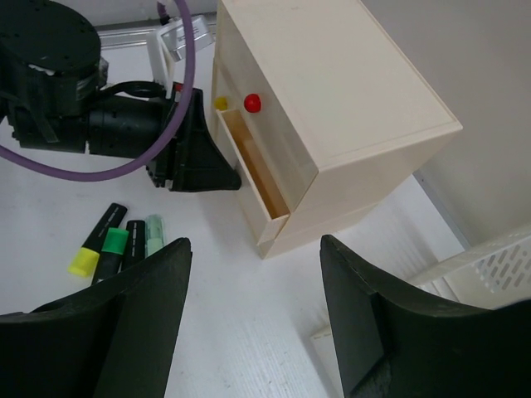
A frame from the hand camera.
Input: If a box is put right beside the small red knob @ x=251, y=103 on its right-hand side in the picture, is it horizontally closer to the yellow cap @ x=84, y=264 than the small red knob @ x=251, y=103 is?
Output: no
Input: Rejecting the object shown lower in the frame, which of the yellow cap @ x=84, y=264 or the small red knob @ x=251, y=103 would be chosen?
Output: the small red knob
Input: If a crop box centered on the small red knob @ x=251, y=103 were slid until it was centered on the yellow cap @ x=84, y=264, would it slide left or right?
Output: left
